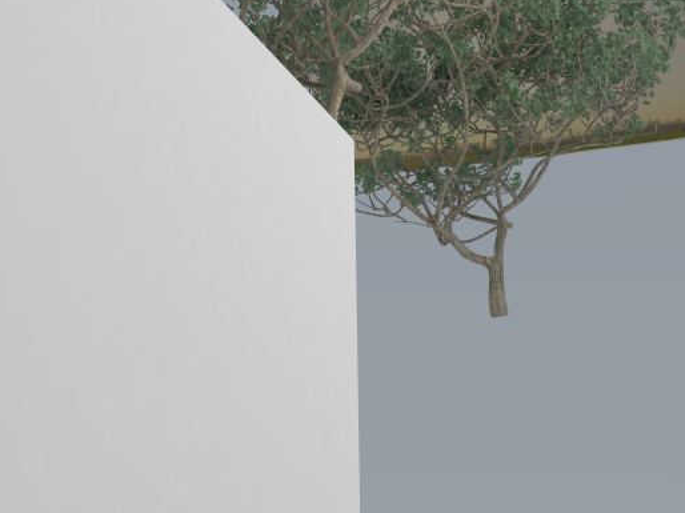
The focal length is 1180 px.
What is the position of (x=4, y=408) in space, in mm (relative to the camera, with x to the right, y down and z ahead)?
(-655, 294, 2225)

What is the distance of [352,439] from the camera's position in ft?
18.4

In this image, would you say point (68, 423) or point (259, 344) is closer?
point (68, 423)

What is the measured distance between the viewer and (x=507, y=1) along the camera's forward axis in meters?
12.8

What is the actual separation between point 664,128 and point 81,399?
16934mm

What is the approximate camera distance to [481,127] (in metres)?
19.8

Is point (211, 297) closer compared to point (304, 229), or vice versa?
point (211, 297)

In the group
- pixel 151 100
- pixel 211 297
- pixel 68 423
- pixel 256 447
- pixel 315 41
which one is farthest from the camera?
pixel 315 41

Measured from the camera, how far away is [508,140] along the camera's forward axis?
49.3ft

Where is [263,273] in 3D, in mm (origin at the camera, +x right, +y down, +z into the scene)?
(-280, 62, 4138)

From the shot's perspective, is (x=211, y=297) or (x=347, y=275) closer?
(x=211, y=297)

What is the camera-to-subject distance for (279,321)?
14.2 feet

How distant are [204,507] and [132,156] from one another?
108cm

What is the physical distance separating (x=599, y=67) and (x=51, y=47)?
1118 cm

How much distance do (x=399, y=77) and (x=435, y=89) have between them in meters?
0.47

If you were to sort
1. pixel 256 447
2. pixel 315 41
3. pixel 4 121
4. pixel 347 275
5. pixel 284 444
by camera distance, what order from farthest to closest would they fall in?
pixel 315 41, pixel 347 275, pixel 284 444, pixel 256 447, pixel 4 121

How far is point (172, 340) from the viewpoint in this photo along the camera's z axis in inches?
125

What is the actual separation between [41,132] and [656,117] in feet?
56.0

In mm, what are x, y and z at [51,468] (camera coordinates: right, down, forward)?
(-611, 444, 2409)

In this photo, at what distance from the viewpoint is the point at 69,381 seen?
2.52 meters

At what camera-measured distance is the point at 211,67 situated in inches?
144

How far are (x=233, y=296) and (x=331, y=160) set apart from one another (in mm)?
1708

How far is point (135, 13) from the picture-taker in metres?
3.03
